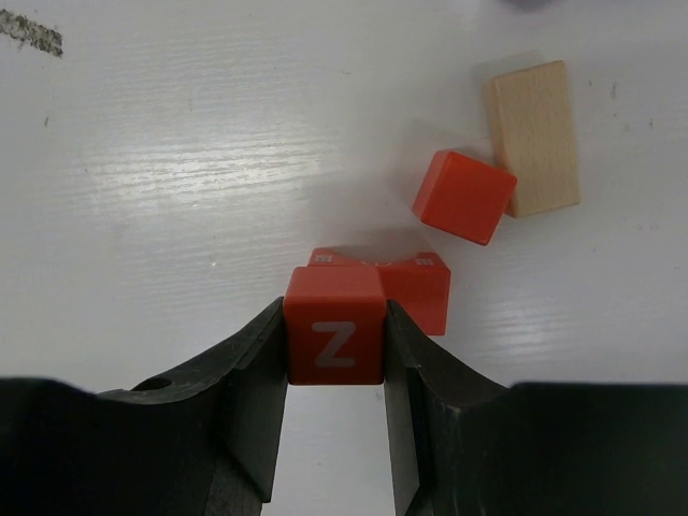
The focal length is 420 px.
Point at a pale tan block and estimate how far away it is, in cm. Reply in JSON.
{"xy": [529, 104], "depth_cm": 16.9}
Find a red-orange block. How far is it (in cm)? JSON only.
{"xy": [335, 305], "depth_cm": 12.2}
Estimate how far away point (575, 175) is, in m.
0.17
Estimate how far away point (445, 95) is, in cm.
18.2
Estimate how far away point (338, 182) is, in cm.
19.1
